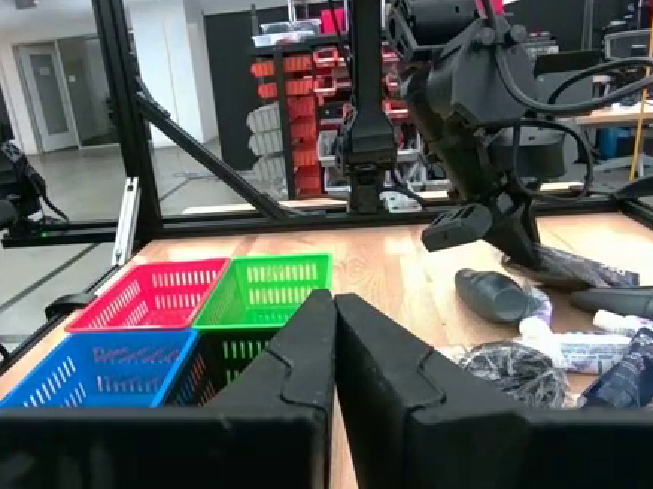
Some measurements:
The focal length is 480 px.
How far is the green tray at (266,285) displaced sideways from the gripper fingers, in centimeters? left 3.1
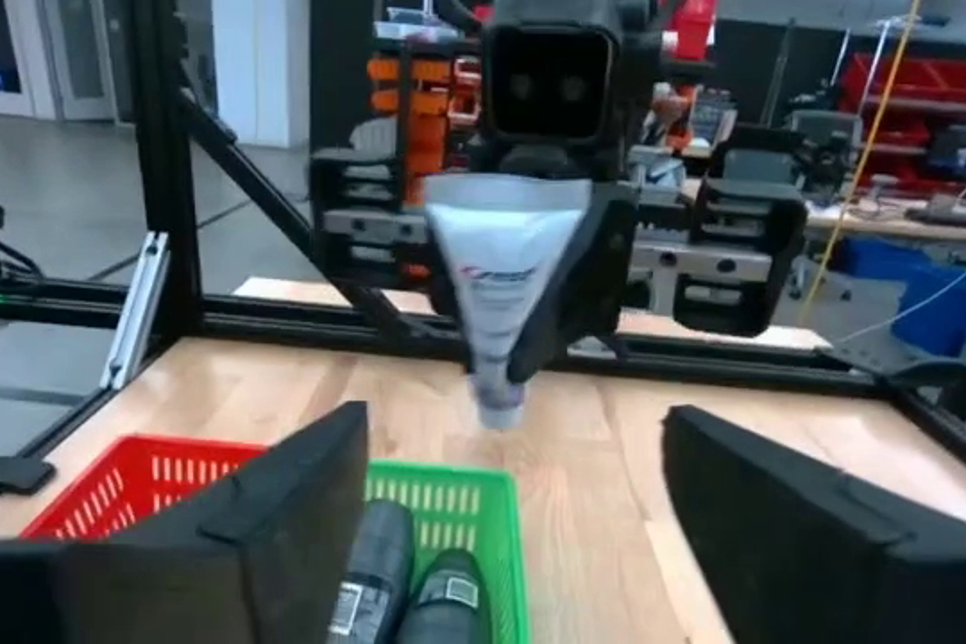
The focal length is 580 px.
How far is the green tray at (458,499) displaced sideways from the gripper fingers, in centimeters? left 1.0
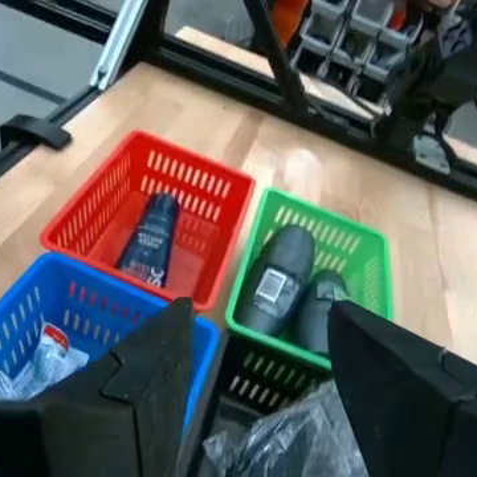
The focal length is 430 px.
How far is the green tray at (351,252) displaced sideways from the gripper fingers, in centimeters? right 10.5
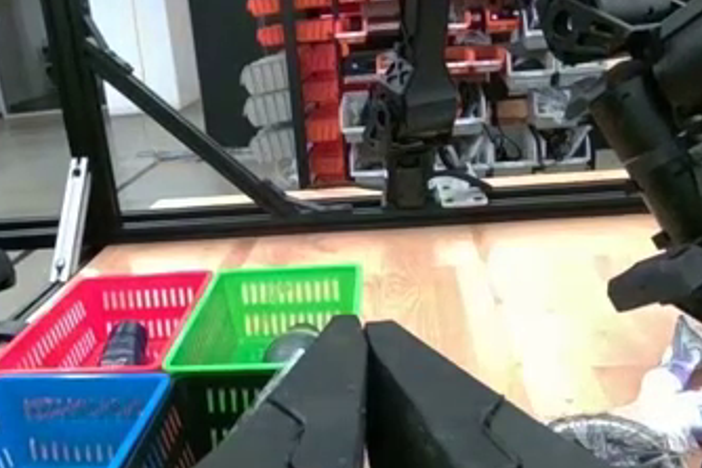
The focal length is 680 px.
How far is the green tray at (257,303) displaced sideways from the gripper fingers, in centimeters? left 3.9
